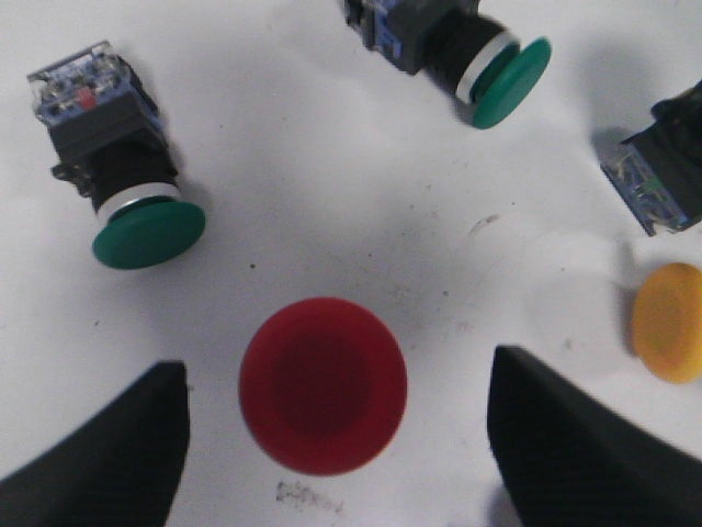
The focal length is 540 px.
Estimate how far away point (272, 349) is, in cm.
13.0
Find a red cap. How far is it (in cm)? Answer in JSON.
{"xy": [324, 384], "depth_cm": 12.6}
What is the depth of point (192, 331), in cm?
19.3
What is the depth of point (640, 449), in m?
0.072
